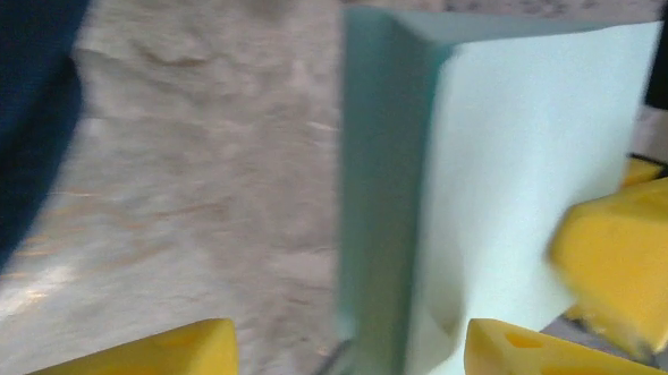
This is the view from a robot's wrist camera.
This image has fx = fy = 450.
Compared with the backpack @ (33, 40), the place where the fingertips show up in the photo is lower.
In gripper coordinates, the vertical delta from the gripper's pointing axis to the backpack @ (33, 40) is 4.7 centimeters up.
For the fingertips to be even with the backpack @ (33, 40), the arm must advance 8.7 centimeters.
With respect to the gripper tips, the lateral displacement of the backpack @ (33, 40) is 10.8 centimeters left.
